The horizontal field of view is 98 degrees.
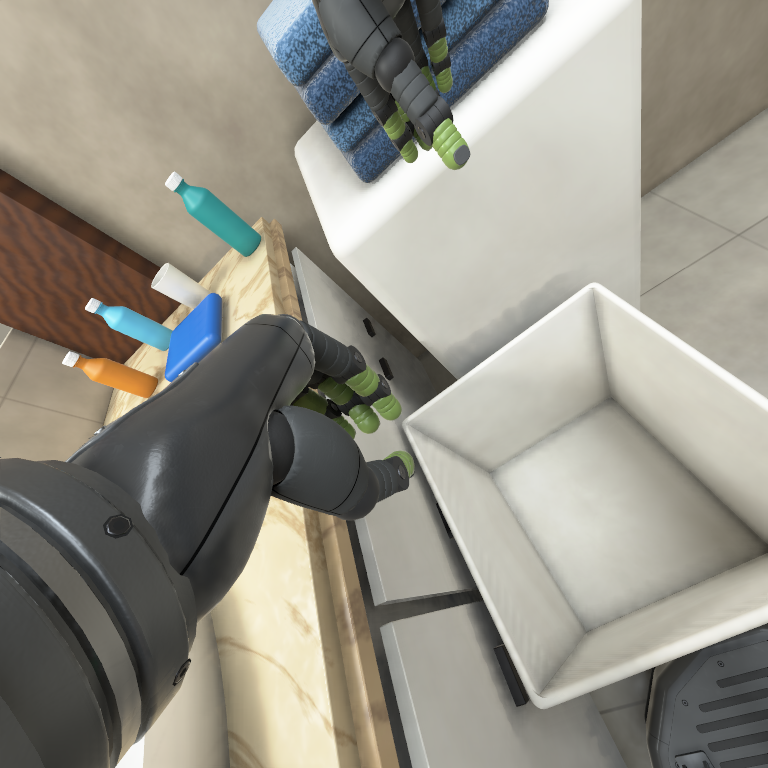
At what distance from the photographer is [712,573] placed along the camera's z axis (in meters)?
0.778

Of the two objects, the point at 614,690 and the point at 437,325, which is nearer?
the point at 437,325

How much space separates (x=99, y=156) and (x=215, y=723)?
1048 millimetres

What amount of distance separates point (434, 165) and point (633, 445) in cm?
95.0

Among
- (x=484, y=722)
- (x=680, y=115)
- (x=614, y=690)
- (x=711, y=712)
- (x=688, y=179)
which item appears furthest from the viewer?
(x=688, y=179)

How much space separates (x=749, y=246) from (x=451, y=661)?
1398mm

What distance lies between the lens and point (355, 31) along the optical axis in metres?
0.174

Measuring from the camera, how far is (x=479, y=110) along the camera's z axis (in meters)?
0.426

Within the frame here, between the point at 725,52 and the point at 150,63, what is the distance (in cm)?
151.3

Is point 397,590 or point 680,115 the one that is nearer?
point 397,590

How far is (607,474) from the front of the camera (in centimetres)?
96.6

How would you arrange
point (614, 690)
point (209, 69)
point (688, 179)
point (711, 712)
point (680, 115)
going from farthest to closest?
1. point (688, 179)
2. point (680, 115)
3. point (614, 690)
4. point (209, 69)
5. point (711, 712)

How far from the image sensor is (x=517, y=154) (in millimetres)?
468

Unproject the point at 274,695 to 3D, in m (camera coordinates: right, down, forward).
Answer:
(-0.103, 0.293, 0.313)

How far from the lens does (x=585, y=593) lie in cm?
89.0

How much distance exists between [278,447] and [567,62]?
0.571 meters

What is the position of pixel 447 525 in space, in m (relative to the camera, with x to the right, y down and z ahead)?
(0.123, 0.273, 0.644)

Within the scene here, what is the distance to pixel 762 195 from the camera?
3.401ft

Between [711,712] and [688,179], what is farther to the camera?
[688,179]

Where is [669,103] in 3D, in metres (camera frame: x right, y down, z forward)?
(0.876, -0.861, 1.023)

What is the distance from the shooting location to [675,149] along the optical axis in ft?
3.761

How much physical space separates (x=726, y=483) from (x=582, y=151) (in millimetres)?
743

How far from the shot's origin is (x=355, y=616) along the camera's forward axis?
1.085ft
